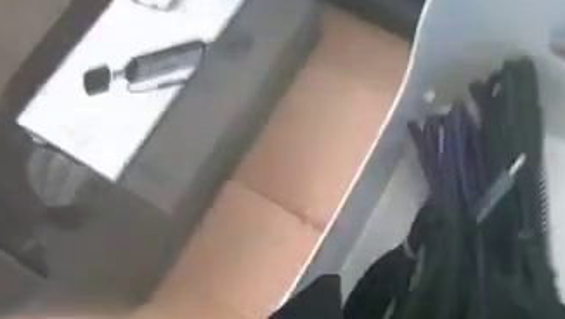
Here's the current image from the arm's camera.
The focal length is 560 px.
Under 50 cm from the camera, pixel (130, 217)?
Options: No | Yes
Yes
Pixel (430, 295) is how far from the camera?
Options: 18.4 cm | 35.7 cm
18.4 cm
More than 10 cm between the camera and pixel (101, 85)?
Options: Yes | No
Yes
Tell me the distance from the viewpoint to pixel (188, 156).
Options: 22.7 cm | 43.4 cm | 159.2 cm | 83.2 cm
22.7 cm
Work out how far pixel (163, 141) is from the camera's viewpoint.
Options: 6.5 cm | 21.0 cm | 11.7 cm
21.0 cm
